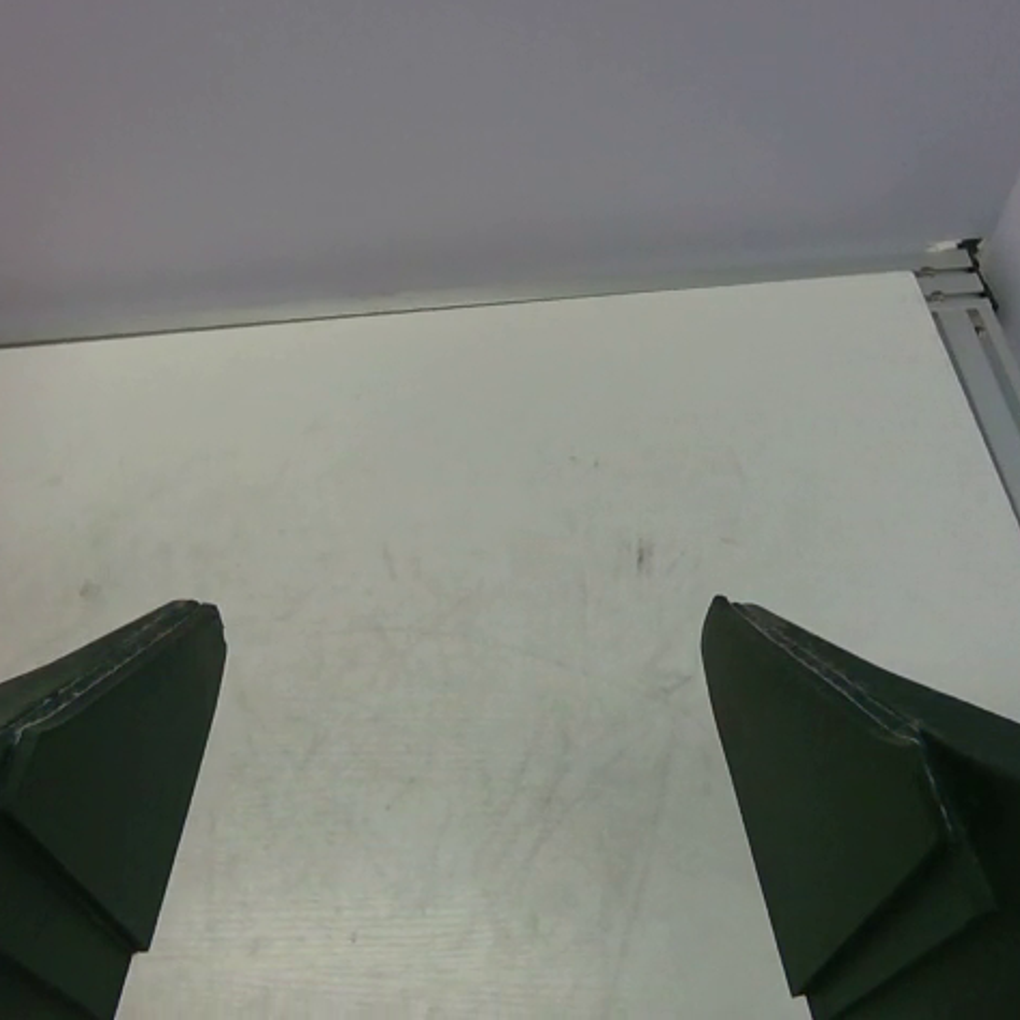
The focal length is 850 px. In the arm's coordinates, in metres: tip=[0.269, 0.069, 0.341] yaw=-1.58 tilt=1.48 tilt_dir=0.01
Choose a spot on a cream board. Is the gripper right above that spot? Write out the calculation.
Cream board: at (463, 526)
Where the gripper would land: (570, 923)
Error right in the image: about -0.056 m
Error up in the image: about 0.249 m
Image right, in the arm's axes = (cos(yaw), sin(yaw)) = (cos(-1.58), sin(-1.58)) = (-0.009, -1.000)
Image up, in the arm's axes = (-sin(yaw), cos(yaw)) = (1.000, -0.009)
Move = error right * image right + error up * image up = -0.056 * (-0.009, -1.000) + 0.249 * (1.000, -0.009) = (0.250, 0.054) m
Target = tip + move = (0.269, 0.069) + (0.250, 0.054) = (0.519, 0.123) m
Length of the move = sqrt(0.250^2 + 0.054^2) = 0.256 m
Lined up (within 0.02 m)? 0.256 >= 0.02, so no
